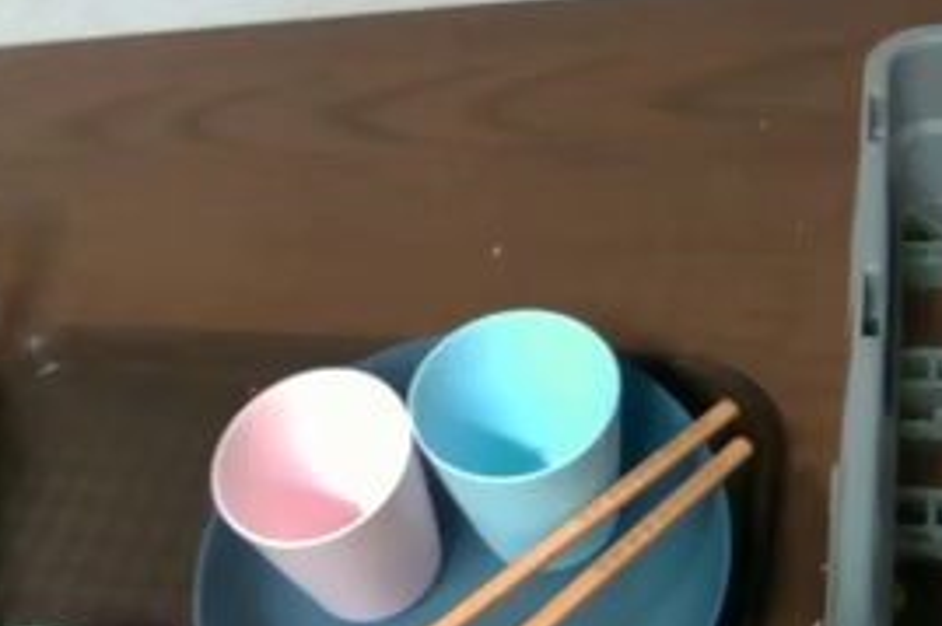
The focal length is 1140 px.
What does the pink cup at x=320, y=473 measure across?
A) 6 centimeters B) 10 centimeters C) 4 centimeters D) 15 centimeters
B) 10 centimeters
